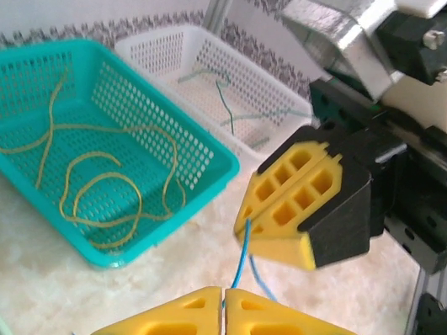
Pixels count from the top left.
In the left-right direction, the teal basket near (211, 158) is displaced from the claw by 0.019 m to the left.
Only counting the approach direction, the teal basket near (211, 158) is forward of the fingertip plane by 0.401 m.
